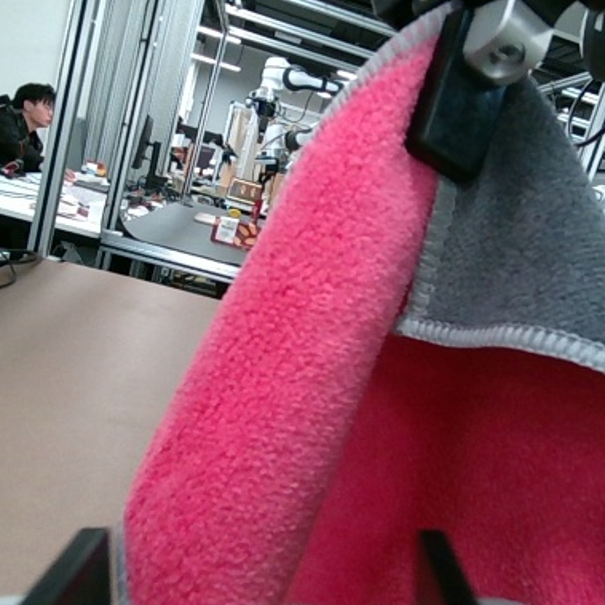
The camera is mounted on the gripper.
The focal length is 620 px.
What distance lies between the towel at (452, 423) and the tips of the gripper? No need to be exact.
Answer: about 0.10m
